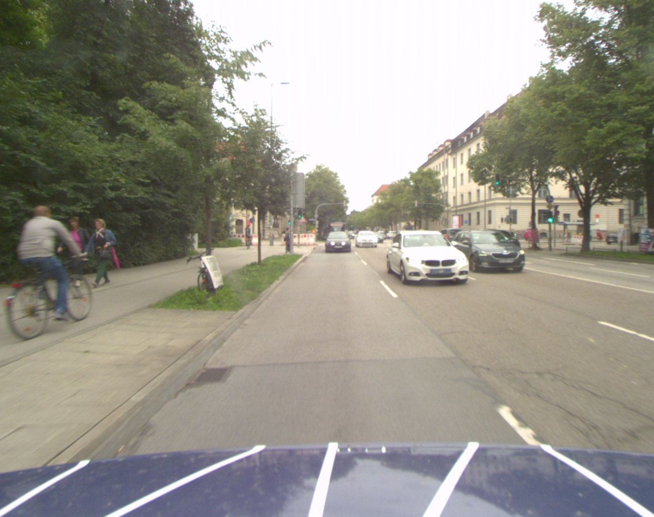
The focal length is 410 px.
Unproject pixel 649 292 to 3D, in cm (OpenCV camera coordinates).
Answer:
(867, 91, 1108)

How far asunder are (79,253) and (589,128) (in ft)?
71.4

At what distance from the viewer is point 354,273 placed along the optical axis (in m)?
17.6

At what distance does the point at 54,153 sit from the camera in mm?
11066

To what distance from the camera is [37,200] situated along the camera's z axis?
10952 mm

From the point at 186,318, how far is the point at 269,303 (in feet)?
9.22

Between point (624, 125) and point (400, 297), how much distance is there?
1966 centimetres

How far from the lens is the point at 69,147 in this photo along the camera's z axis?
12.4 meters

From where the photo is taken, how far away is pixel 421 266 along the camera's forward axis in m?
12.0

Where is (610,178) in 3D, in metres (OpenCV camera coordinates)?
(16.54, -4.65, 23.71)

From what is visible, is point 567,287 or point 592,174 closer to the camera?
point 567,287

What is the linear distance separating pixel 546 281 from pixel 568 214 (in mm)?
60450

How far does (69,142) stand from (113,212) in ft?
7.66

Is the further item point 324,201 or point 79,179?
point 324,201

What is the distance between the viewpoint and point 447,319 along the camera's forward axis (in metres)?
8.13

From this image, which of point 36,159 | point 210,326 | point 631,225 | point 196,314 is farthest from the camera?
point 631,225

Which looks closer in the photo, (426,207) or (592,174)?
(592,174)

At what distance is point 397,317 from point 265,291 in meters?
3.96

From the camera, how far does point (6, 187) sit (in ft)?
35.8

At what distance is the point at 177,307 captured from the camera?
8241 millimetres

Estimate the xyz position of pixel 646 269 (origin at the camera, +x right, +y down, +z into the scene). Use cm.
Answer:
(1603, 52, 2060)

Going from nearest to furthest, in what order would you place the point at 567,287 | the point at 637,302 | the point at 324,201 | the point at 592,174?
the point at 637,302
the point at 567,287
the point at 592,174
the point at 324,201

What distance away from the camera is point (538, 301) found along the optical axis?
980cm
